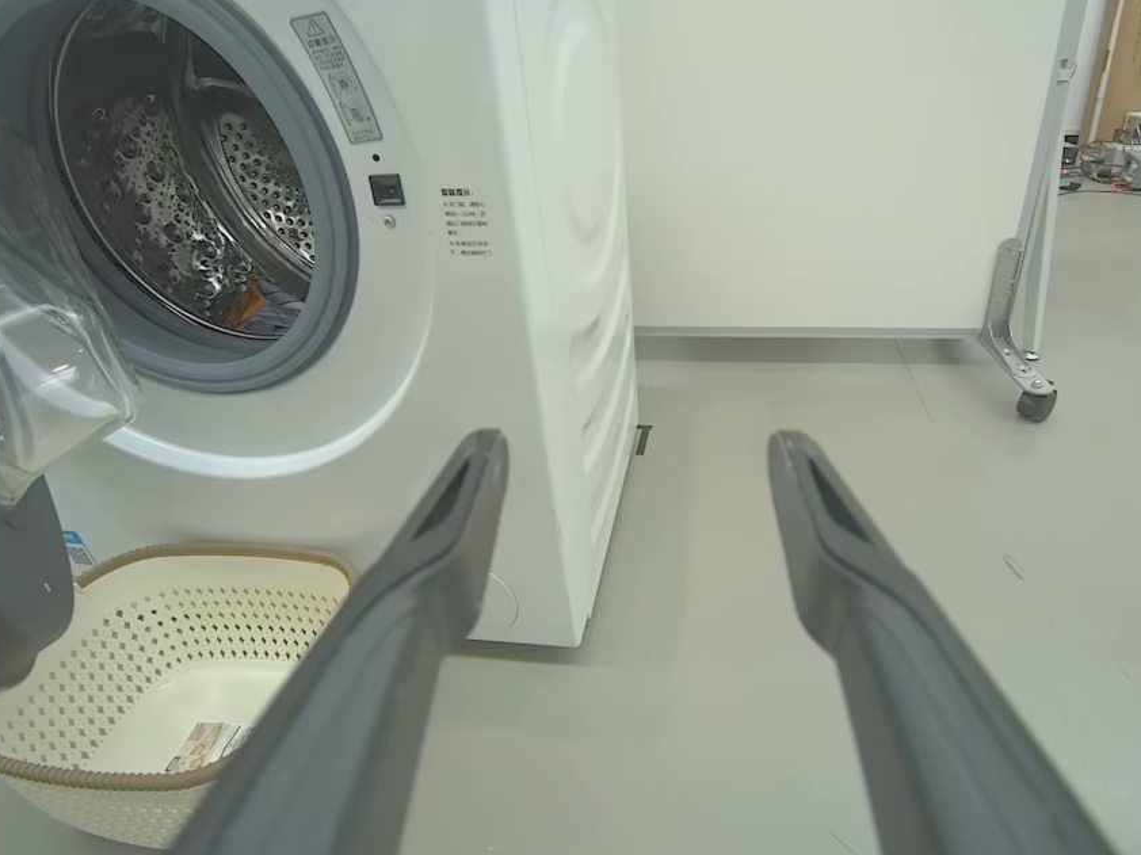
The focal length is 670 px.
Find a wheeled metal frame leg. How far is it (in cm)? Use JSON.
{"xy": [1037, 399], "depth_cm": 90.8}
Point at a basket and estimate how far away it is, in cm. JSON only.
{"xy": [109, 737], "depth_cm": 56.5}
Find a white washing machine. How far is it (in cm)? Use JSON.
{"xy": [308, 73], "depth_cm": 39.6}
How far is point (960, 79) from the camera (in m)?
0.858
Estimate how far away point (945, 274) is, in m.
0.997
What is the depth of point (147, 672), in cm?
60.7
